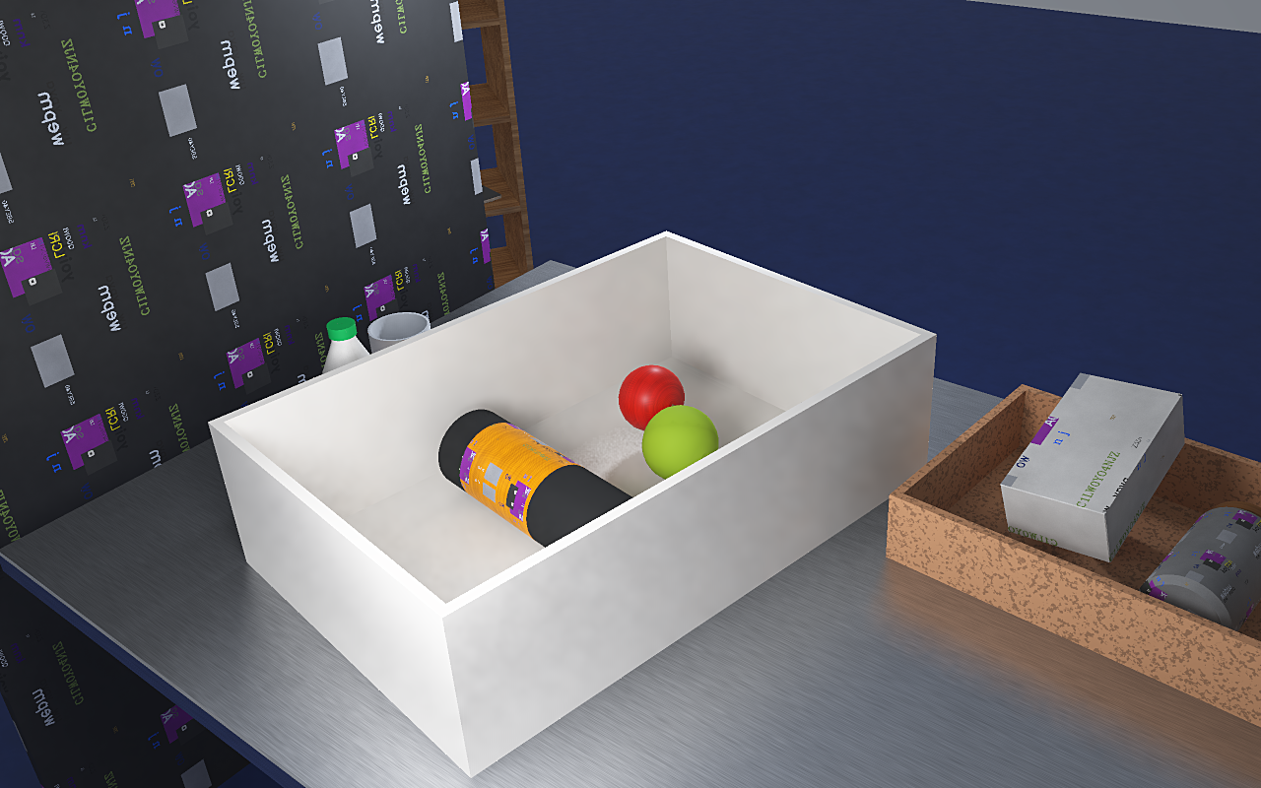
How far into the scene is the jar near (1215,566), counting from the camera in cm? A rough figure will do. 104
how far is the jar near (1215,566) from the box near (1094,465) in real life
[cm] A rough figure will do. 13
please estimate depth for the bottle near (523,478)
[cm] A rough figure will do. 122
Looking at this photo, is the point at (988,567) farther from the camera than the point at (427,321)? No
How far back from the lens is the box near (1094,465) in cm? A rough figure will do. 112
Estimate how far from the lens the point at (176,698) is. [cm] A rough figure will do. 113
Identify whichever of the point at (363,184) and the point at (882,69) lies farther from the camera. point at (882,69)
Find the depth of the point at (1027,554). [cm] A rough figure will do. 109
